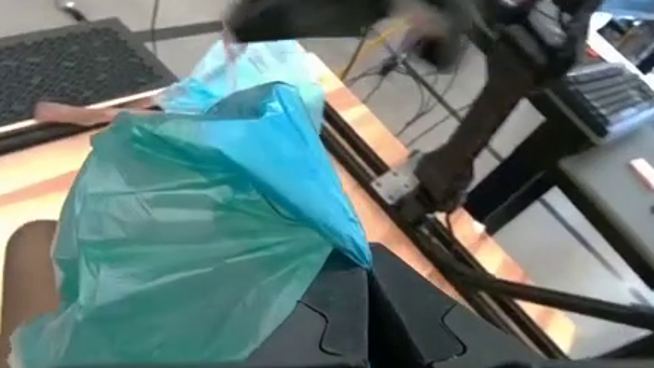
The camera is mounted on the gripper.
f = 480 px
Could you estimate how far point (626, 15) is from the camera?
Its depth is about 1.122 metres.
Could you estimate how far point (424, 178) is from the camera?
Its depth is about 0.769 metres.
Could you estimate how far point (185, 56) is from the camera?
Its depth is about 2.089 metres.
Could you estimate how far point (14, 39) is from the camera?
Its depth is about 0.954 metres.
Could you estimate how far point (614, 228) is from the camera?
Its depth is about 0.921 metres.
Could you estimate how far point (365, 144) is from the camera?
Its depth is about 0.943 metres.
